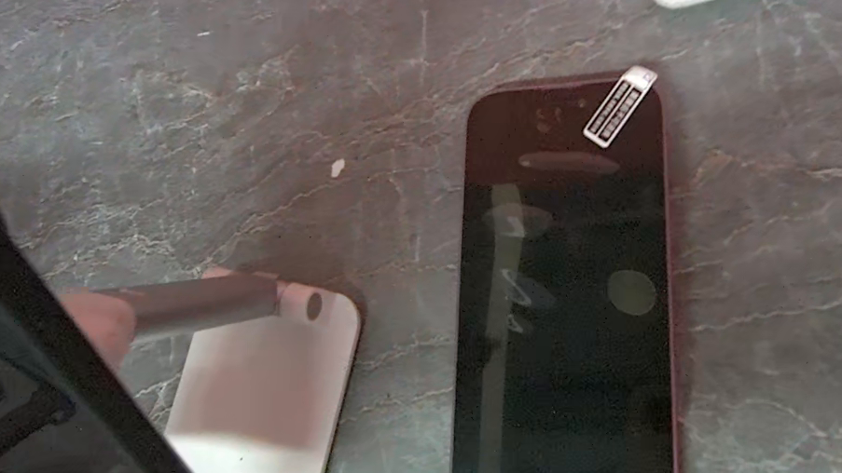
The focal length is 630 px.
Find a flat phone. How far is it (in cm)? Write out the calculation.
Location: (565, 326)
Endpoints: (458, 311), (672, 317)
Apparent size = sqrt((672 - 458)^2 + (317 - 311)^2) = 214 px
True size: about 7.1 cm
Depth = focal length * true size / apparent size = 630 * 7.1 / 214 = 20.9 cm
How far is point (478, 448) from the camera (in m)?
0.204
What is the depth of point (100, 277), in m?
0.265
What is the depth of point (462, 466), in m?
0.204
